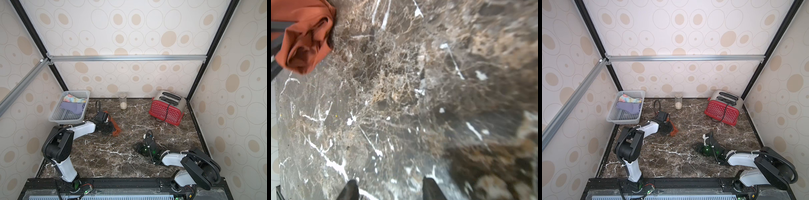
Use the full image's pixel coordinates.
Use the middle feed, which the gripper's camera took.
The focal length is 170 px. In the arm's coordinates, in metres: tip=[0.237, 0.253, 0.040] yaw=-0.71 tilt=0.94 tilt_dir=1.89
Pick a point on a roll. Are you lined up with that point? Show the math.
Roll: at (296, 11)
Going straight down, the gripper lands at: (425, 170)
Gap right in the picture: about -0.165 m
Gap up in the picture: about 0.137 m
Picture right, in the arm's axes = (cos(yaw), sin(yaw)) = (cos(-0.71), sin(-0.71)) = (0.758, -0.652)
Picture up, in the arm's axes = (-sin(yaw), cos(yaw)) = (0.652, 0.758)
Move = gap right * picture right + gap up * picture up = -0.165 * (0.758, -0.652) + 0.137 * (0.652, 0.758) = (-0.036, 0.211) m
New position = tip + move = (0.237, 0.253) + (-0.036, 0.211) = (0.201, 0.464) m
Length of the move = sqrt((-0.036)^2 + 0.211^2) = 0.214 m
Lined up (within 0.02 m)? 0.214 >= 0.02, so no
